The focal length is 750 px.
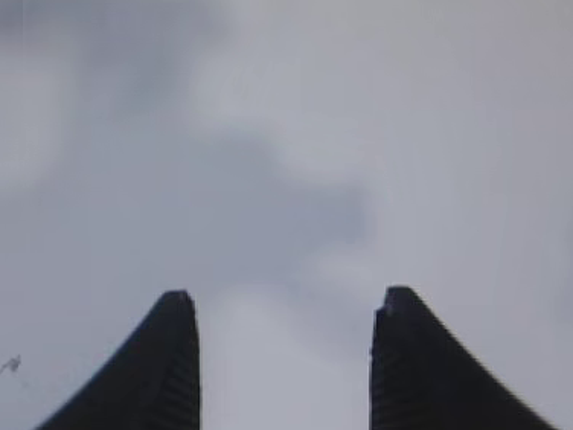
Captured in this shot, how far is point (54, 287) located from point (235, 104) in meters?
0.104

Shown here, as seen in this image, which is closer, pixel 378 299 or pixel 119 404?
pixel 119 404

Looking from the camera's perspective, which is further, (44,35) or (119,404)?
(44,35)

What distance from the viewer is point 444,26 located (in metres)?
0.328

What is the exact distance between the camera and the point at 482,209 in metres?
0.315

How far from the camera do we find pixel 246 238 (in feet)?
1.004

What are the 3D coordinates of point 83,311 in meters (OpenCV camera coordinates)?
(-0.079, 0.037, 0.297)

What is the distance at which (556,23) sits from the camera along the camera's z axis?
332 mm

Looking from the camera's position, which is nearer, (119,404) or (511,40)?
(119,404)

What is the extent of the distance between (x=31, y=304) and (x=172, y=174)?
74 millimetres

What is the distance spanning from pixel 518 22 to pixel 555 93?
3.6 centimetres

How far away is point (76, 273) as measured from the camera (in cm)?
29.9

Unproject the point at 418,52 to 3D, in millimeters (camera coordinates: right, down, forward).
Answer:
(58, -72, 325)

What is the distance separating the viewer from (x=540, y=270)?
1.025 feet

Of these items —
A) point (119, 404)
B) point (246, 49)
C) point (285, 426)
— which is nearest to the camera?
point (119, 404)

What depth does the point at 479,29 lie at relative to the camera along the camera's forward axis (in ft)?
1.079

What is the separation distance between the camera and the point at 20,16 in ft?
1.032

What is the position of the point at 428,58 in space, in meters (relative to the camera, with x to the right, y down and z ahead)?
(0.063, -0.069, 0.325)

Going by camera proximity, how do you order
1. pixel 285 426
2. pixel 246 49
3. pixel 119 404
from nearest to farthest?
pixel 119 404 → pixel 285 426 → pixel 246 49

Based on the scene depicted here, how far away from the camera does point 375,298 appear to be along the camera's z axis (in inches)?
12.04

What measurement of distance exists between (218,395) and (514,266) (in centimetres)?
13.1

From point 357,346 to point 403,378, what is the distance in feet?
0.678

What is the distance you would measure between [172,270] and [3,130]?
0.091 meters
